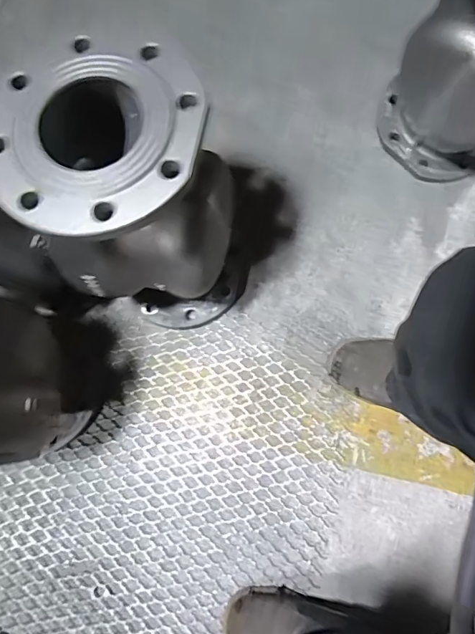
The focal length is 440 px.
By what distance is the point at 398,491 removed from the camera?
652mm

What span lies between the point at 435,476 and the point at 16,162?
668 mm

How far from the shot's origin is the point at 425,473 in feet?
2.125

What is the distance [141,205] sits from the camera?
1.262ft

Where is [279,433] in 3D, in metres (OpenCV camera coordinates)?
(0.067, 0.183, 0.681)

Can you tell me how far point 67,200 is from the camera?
0.393m

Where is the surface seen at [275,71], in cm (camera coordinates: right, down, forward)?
(7.2, -45.8, 83.0)

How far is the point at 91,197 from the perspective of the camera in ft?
1.282

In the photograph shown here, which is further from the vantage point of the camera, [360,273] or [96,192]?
[360,273]

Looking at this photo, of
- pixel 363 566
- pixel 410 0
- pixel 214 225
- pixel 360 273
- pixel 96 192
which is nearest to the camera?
pixel 96 192

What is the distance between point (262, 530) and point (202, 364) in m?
0.270

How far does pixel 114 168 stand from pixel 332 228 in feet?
1.501

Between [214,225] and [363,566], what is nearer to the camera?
[214,225]

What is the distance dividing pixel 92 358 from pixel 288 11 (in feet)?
2.506

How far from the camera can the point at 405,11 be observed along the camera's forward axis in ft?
2.843

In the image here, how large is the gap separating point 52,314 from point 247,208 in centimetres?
36.9

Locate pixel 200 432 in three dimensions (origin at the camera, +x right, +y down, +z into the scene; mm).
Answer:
(-58, 184, 697)

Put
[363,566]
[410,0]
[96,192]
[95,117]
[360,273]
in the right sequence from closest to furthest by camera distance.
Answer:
[96,192] → [95,117] → [363,566] → [360,273] → [410,0]

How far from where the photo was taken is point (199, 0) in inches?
33.74

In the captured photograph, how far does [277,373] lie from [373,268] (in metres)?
0.243

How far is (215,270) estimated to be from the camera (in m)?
0.584

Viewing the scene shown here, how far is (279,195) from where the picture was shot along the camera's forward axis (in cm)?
78.2

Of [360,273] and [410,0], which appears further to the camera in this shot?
[410,0]
